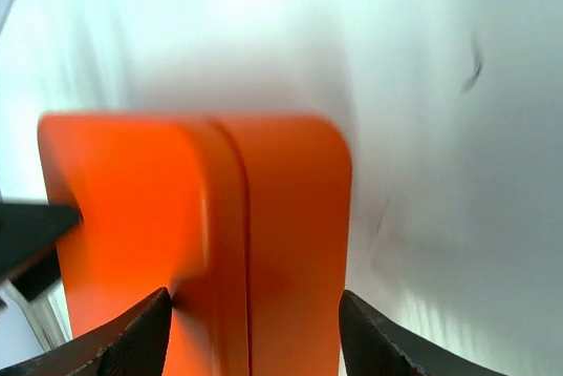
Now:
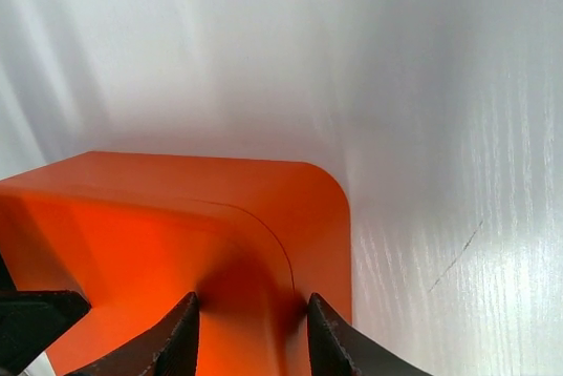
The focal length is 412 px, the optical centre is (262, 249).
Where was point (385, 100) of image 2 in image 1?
[312, 85]
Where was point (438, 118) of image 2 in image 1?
[350, 96]
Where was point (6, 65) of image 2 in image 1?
[91, 88]
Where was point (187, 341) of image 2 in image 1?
on the gripper
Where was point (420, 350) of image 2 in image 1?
hidden
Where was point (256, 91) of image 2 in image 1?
[230, 89]
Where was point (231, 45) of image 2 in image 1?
[216, 53]
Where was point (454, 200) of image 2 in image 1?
[367, 174]
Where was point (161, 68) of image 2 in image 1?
[175, 78]
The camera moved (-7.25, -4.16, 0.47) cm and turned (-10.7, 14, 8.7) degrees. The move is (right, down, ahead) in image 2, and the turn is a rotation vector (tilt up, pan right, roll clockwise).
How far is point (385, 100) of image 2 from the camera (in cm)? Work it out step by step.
Match in image 1: (312, 85)
Lens distortion: small
With the camera's turn undone = (312, 85) rotated by (10.7, -14, -8.7) degrees = (176, -13)
Parallax in x = 176 - 385 = -209 px
Pixels from centre = 176 - 262 = -86 px
Depth = (focal length * move right - pixels from centre * move ahead) / parallax = (412 * (-7.25) - (-86) * 0.47) / (-209) = (-2987 - (-40.42)) / (-209) = -2946.58 / (-209) = 14.1 cm
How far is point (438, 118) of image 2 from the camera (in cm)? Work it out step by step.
Match in image 1: (350, 96)
Lens distortion: small
With the camera's turn undone = (350, 96) rotated by (10.7, -14, -8.7) degrees = (219, -1)
Parallax in x = 219 - 438 = -219 px
Pixels from centre = 219 - 262 = -43 px
Depth = (focal length * move right - pixels from centre * move ahead) / parallax = (412 * (-7.25) - (-43) * 0.47) / (-219) = (-2987 - (-20.21)) / (-219) = -2966.79 / (-219) = 13.5 cm
